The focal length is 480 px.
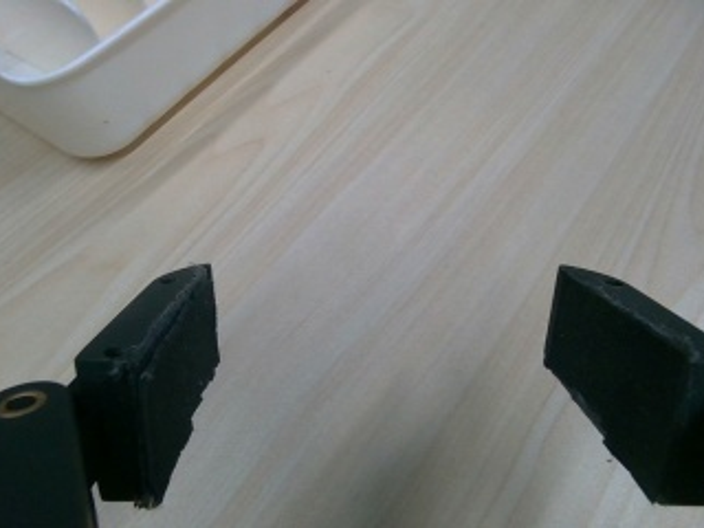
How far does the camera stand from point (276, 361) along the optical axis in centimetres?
16.2

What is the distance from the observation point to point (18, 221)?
0.665ft

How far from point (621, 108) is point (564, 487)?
0.159 m

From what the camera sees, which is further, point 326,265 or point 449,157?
point 449,157

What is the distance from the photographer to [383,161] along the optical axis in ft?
0.667

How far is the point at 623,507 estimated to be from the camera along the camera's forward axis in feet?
0.436

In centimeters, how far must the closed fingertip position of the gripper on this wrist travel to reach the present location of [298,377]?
5.9

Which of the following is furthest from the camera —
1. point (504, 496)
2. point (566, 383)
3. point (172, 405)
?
point (504, 496)

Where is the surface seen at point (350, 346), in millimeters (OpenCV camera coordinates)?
(0, 28, 163)

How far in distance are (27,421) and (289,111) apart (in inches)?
7.41

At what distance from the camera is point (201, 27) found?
0.209 m

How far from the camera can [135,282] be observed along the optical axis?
182 mm

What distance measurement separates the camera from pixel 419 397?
0.500 feet

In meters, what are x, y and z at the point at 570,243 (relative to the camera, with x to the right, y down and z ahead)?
(0.080, -0.008, 0.176)

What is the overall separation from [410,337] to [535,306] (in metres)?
0.044

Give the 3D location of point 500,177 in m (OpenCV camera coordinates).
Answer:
(0.060, -0.035, 0.194)

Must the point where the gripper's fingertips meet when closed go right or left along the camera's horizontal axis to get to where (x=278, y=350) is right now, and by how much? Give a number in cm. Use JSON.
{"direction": "left", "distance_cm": 3.2}

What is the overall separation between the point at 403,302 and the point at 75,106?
148mm

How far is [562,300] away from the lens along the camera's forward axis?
0.313ft

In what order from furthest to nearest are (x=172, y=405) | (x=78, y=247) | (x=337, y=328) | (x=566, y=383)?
(x=78, y=247) → (x=337, y=328) → (x=566, y=383) → (x=172, y=405)

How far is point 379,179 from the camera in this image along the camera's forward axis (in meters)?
0.198

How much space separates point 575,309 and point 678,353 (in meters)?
0.024

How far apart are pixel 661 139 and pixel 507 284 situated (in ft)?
0.318

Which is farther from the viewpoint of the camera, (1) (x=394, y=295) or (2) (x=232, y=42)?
(2) (x=232, y=42)

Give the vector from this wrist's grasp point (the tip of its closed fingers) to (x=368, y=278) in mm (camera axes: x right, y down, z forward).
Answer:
(-1, -2, 62)

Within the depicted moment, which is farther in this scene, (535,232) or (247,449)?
(535,232)

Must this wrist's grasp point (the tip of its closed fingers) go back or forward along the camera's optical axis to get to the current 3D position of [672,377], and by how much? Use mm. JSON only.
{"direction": "back", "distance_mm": 44}
